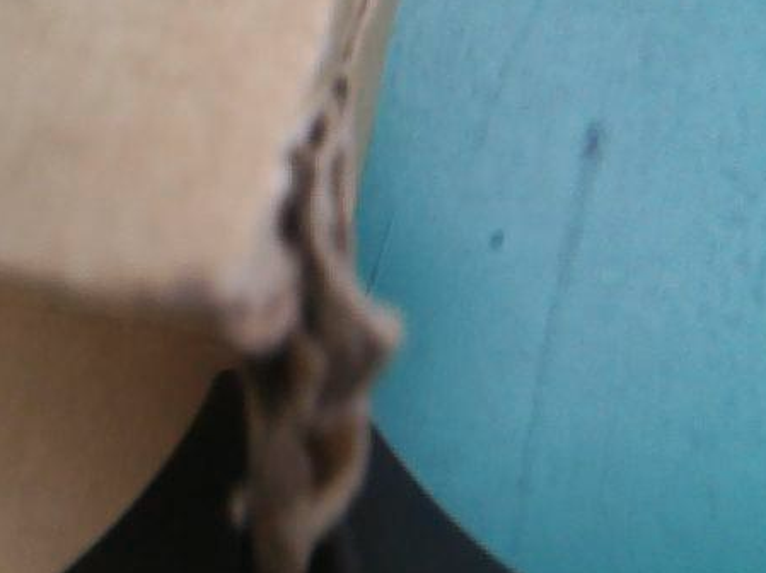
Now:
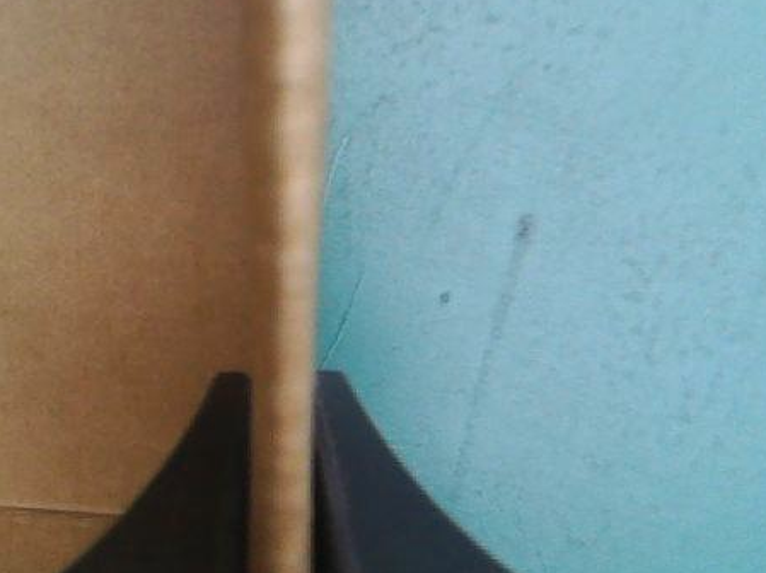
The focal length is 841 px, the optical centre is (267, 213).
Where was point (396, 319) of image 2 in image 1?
[437, 269]
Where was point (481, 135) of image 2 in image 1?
[534, 24]
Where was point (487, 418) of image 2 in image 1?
[557, 380]
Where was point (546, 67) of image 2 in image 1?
out of view
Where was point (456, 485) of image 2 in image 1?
[523, 461]
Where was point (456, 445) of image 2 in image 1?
[520, 415]
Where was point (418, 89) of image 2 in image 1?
out of view
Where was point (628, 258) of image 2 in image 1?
[730, 167]
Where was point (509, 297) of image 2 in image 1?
[578, 230]
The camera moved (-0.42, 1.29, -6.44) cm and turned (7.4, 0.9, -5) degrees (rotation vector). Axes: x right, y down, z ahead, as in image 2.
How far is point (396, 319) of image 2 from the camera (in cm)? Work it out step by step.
In image 1: (437, 269)
Lens distortion: small
Corrected for the turn = (437, 269) rotated by (-7.4, -0.9, 5) degrees = (416, 394)
Parallax in y = 394 - 319 = 75 px
Pixels from centre = 394 - 213 = 181 px
Depth = (focal length × move down - pixels from centre × move ahead) / parallax = (841 × 1.29 - 181 × (-6.44)) / 75 = (1084.89 - (-1165.64)) / 75 = 2250.53 / 75 = 30.0 cm
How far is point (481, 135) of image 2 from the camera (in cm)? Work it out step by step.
In image 1: (534, 24)
Lens distortion: small
Corrected for the turn = (534, 24) rotated by (-7.4, -0.9, 5) degrees = (525, 159)
Parallax in x = 525 - 481 = 44 px
Pixels from centre = 525 - 267 = 258 px
Depth = (focal length × move right - pixels from centre × move ahead) / parallax = (841 × (-0.42) - 258 × (-6.44)) / 44 = (-353.22 - (-1661.52)) / 44 = 1308.3 / 44 = 29.7 cm
